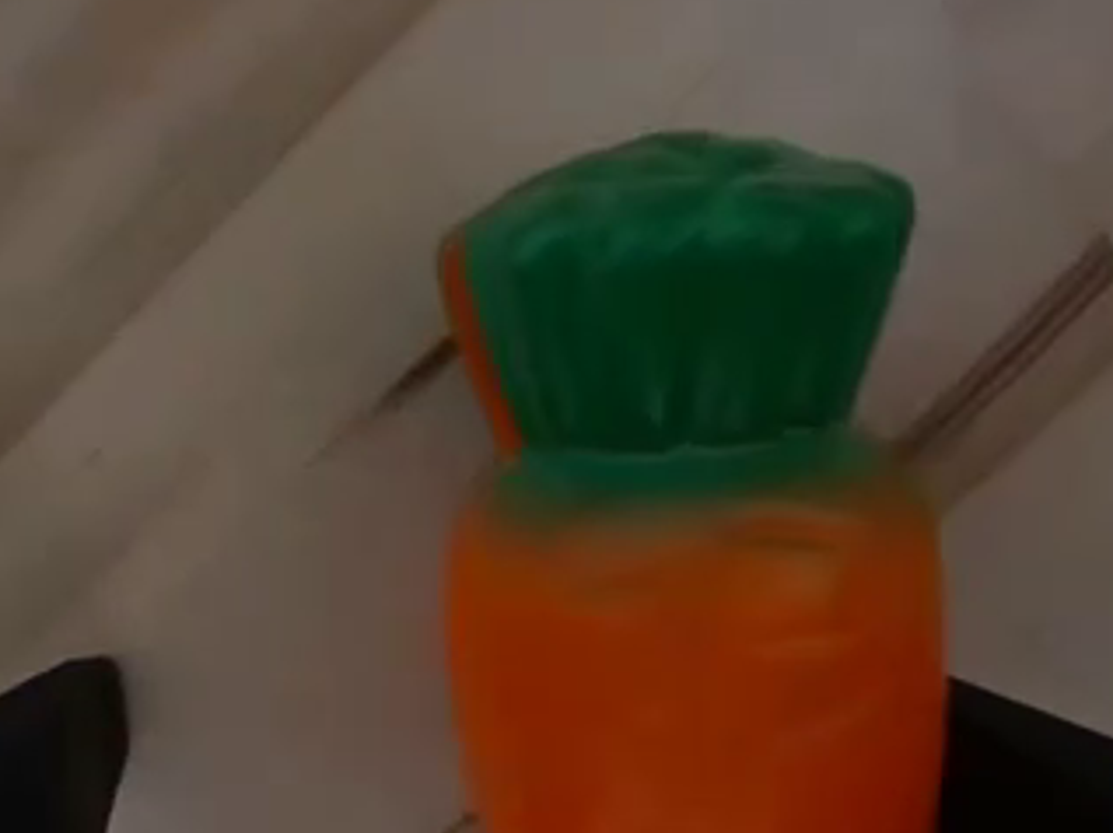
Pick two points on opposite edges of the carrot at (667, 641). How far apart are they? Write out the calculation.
Actual size ≈ 3.4 cm
Opposite edges: (453, 652), (939, 629)
Size in pixels = √((939 - 453)² + (652 - 629)²) = 487 px
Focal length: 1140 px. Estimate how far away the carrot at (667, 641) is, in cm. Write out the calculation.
Depth = focal length × actual size / size in pixels = 1140 × 3.4 / 487 = 8.0 cm
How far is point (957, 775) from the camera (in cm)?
9.0
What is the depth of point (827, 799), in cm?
7.6
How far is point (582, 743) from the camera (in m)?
0.078
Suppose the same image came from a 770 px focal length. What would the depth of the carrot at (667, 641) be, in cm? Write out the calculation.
Depth = focal length × actual size / size in pixels = 770 × 3.4 / 487 = 5.4 cm
